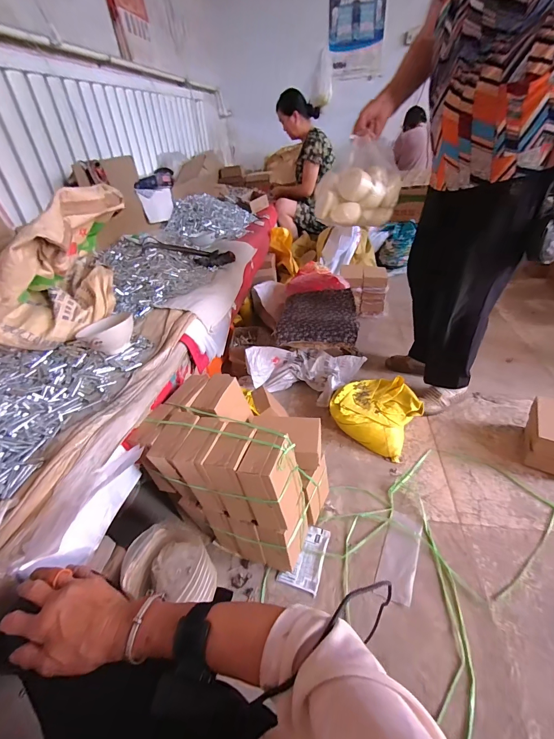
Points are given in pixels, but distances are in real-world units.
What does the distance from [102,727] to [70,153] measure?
6.006ft

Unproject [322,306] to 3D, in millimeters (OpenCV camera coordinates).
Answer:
(192, -269, 1372)

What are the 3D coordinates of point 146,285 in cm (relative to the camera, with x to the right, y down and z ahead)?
(-46.2, -29.8, 115.1)

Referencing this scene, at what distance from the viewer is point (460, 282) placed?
0.906 m

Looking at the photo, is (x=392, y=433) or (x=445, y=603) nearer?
(x=445, y=603)

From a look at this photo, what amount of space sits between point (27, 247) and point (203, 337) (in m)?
0.478

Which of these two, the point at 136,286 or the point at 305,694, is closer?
the point at 305,694

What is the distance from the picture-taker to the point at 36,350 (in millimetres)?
878

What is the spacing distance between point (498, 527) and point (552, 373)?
80.9 cm

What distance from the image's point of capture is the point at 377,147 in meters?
0.914

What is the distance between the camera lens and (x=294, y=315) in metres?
1.311

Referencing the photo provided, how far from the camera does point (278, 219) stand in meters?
2.225

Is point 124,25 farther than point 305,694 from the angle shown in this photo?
Yes

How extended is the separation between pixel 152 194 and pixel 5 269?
130.6 centimetres

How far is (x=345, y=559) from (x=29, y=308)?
3.507 ft

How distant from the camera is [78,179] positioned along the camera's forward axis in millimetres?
1217

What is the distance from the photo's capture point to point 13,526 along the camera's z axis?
0.482 meters

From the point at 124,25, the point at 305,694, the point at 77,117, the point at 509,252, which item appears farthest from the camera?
the point at 124,25

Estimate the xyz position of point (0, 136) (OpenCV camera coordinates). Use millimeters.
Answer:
(-941, -792, 1102)

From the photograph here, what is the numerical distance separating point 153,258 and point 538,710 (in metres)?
1.608

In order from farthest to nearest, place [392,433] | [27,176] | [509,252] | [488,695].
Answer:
[27,176], [392,433], [509,252], [488,695]

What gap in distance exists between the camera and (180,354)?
0.911m

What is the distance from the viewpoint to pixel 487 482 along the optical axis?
946 mm
